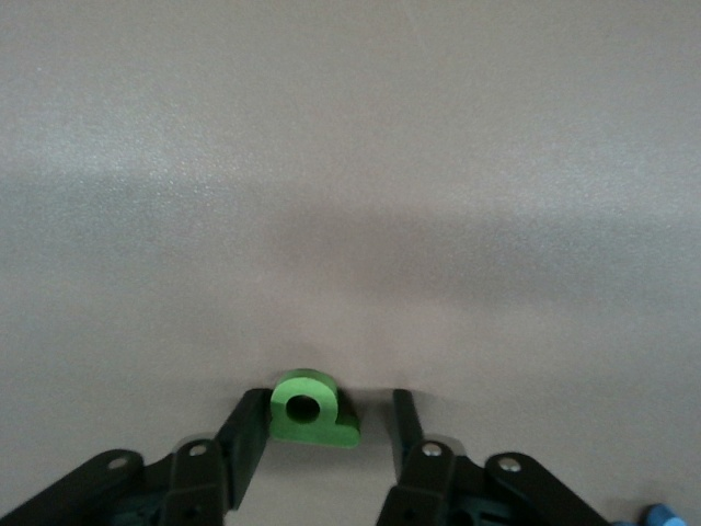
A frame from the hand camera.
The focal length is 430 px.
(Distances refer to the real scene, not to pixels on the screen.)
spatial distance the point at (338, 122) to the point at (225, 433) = 10.5 centimetres.
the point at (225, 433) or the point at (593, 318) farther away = The point at (593, 318).
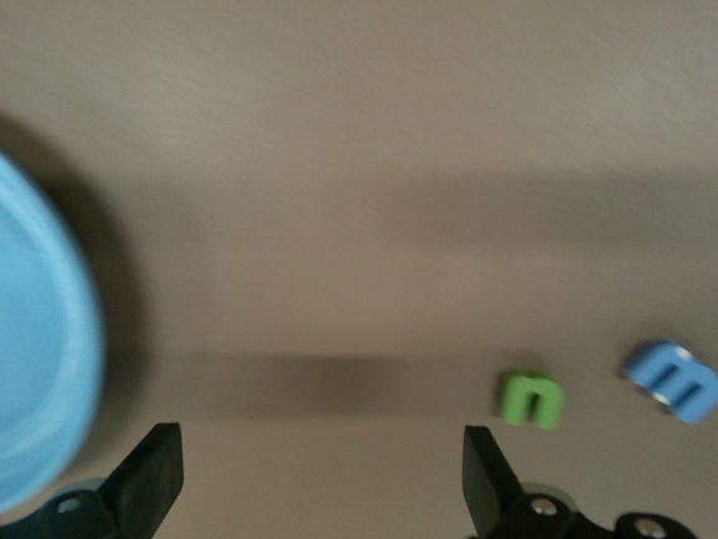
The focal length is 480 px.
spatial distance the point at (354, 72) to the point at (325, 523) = 21.2 centimetres.
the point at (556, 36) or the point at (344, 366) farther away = The point at (344, 366).
